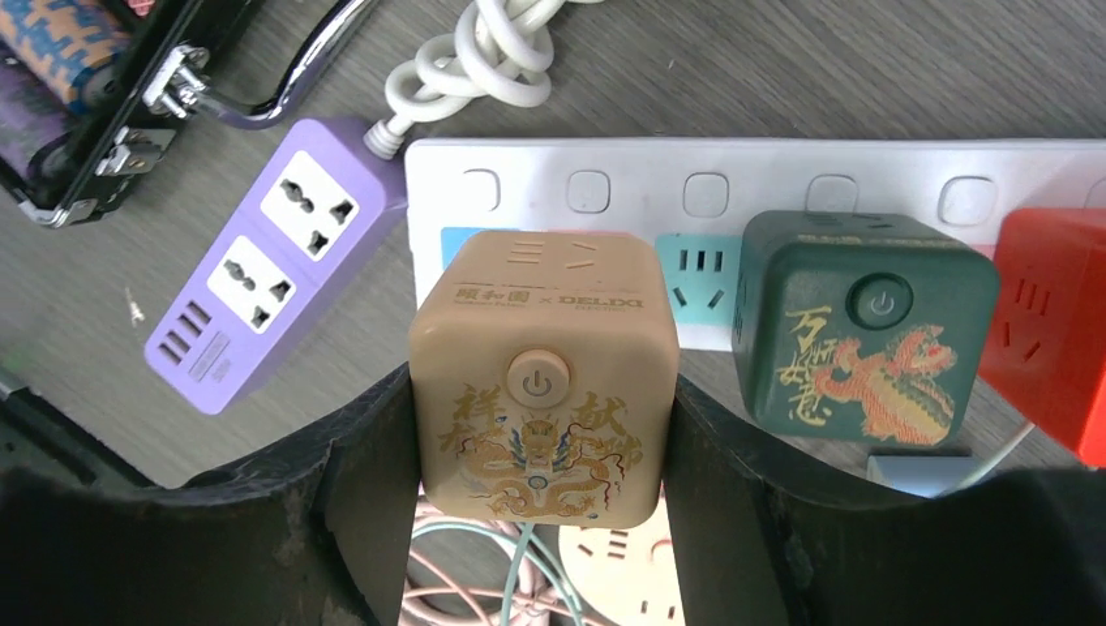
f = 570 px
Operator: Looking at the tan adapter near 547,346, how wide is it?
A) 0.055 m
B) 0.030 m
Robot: A) 0.055 m
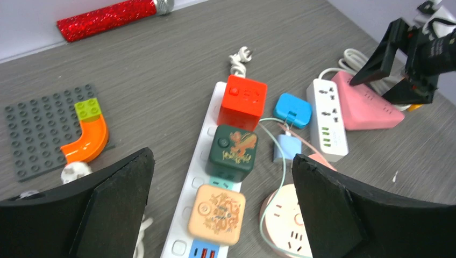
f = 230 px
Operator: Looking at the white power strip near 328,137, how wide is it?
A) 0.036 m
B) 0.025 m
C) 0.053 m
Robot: C) 0.053 m
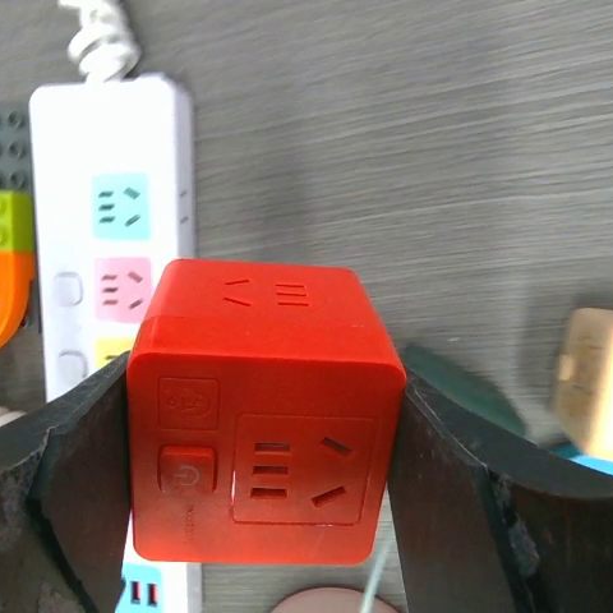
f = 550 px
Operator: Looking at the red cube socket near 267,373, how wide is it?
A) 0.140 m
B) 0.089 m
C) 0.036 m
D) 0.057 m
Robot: D) 0.057 m
